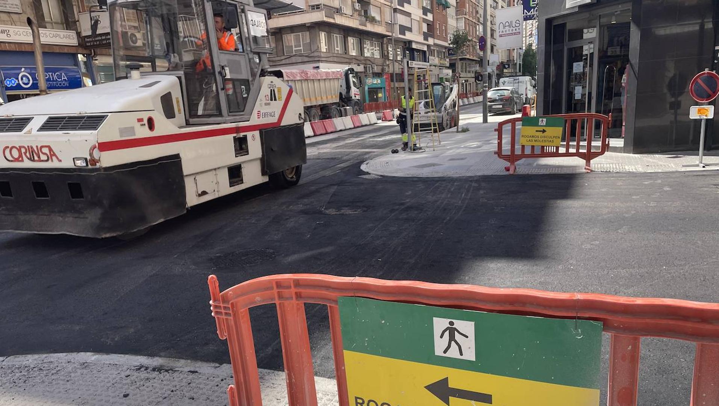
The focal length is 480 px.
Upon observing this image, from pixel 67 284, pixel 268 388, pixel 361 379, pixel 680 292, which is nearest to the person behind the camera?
pixel 361 379

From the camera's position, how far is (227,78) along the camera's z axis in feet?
26.7

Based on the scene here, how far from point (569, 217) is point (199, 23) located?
20.9ft

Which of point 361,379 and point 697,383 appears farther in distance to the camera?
point 361,379

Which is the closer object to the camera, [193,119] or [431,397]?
[431,397]

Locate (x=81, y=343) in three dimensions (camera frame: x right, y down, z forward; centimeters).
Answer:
(-225, 113, 392)

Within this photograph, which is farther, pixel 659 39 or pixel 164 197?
pixel 659 39

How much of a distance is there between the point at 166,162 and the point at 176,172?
22cm

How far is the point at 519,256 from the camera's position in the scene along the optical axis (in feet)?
17.2

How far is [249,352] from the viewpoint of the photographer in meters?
2.32

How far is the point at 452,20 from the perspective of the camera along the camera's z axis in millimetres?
71375

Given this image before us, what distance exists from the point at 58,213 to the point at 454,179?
23.3ft

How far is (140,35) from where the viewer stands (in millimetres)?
8047

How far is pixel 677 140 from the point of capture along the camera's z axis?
36.5ft

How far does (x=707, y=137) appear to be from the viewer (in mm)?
10828

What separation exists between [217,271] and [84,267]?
172 cm

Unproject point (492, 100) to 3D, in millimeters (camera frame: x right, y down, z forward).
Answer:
(8066, -6215, 29250)

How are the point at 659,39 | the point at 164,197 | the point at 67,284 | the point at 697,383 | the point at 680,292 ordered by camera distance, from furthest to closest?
1. the point at 659,39
2. the point at 164,197
3. the point at 67,284
4. the point at 680,292
5. the point at 697,383

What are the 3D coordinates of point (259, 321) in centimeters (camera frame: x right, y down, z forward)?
(-83, 99, 402)

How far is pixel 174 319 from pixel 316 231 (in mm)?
2789

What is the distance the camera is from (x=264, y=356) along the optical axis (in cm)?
351

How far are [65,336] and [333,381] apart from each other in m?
2.46

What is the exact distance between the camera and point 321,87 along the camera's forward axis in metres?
28.9
